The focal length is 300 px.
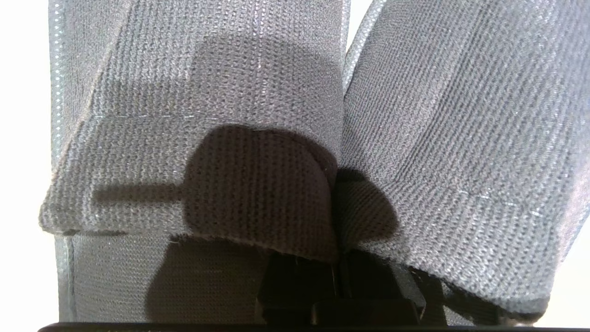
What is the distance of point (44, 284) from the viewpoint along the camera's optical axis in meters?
0.16

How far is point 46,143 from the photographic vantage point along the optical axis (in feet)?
0.50

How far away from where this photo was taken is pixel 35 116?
0.15 metres

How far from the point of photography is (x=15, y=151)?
0.15 meters

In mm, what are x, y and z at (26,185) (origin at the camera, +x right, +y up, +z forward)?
(-142, -10, 155)

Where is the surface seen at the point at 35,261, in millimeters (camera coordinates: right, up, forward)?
(-140, -51, 159)

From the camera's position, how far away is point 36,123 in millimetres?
153

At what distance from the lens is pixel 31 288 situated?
0.16 m

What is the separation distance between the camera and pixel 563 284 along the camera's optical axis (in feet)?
0.58

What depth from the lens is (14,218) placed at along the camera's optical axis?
15.6 cm

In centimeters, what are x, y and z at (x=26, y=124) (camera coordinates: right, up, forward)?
(-14.0, 2.2, 15.3)

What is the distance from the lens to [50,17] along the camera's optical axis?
0.14m
